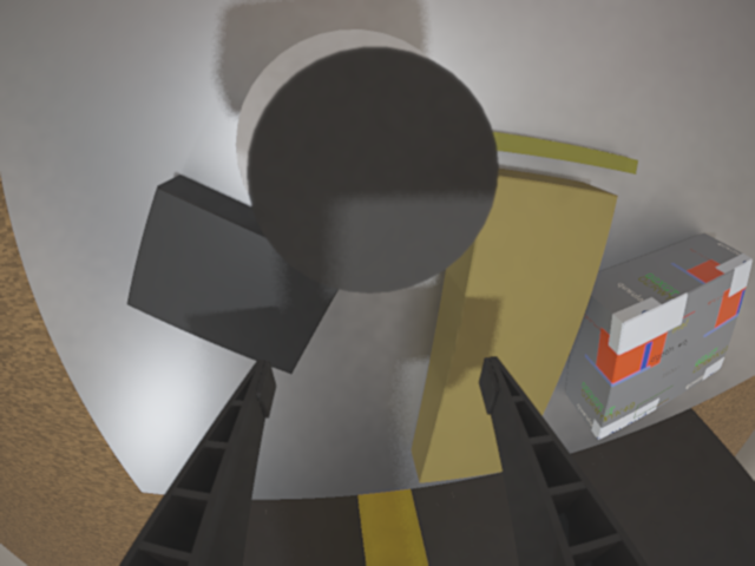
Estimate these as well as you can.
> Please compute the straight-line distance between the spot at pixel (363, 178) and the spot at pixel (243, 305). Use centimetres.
14 centimeters
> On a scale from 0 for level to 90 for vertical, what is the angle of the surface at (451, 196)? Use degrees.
0 deg
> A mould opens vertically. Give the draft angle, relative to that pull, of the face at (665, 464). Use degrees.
0 deg
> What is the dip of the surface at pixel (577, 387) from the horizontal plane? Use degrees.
90 deg
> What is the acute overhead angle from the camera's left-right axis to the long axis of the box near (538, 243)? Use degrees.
86 deg
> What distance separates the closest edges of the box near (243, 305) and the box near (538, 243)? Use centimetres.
5 centimeters
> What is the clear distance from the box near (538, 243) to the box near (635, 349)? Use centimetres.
1 centimeter
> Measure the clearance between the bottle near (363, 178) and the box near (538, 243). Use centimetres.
3 centimeters
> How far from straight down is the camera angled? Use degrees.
27 deg
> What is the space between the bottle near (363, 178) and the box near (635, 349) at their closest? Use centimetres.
14 centimeters
